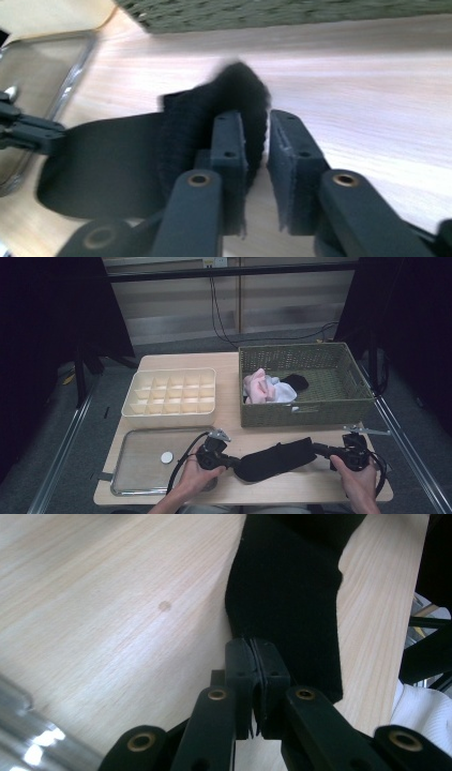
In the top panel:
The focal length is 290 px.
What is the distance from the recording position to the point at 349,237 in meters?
0.05

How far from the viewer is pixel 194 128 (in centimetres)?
11.2

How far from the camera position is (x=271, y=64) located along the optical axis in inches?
7.55

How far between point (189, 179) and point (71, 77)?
308mm

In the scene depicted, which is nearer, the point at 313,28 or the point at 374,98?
the point at 374,98

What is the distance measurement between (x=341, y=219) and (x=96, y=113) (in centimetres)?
26.3

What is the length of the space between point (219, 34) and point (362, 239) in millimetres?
205

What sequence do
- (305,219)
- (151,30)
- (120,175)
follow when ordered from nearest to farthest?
(305,219)
(120,175)
(151,30)

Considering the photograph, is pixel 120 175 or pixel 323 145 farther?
pixel 120 175

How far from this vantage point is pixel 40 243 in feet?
0.78

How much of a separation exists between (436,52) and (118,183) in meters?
0.21

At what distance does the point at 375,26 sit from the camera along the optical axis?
16.4 cm

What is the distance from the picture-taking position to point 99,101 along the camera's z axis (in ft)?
0.92

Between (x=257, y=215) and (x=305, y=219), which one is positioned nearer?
(x=305, y=219)

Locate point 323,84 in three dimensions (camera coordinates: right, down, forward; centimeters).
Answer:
(5.7, -2.6, 16.7)

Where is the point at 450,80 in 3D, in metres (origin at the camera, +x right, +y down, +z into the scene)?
(0.107, -0.023, 0.134)

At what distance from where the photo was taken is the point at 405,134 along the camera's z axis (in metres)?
0.14

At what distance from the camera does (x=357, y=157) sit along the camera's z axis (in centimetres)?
14.2

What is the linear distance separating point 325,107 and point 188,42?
139 mm

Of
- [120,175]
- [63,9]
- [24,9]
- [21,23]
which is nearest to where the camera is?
[120,175]

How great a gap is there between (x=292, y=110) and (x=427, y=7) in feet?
0.29

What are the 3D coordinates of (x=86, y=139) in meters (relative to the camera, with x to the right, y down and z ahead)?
(-0.118, 0.009, 0.245)

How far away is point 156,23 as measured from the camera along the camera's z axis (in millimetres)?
259
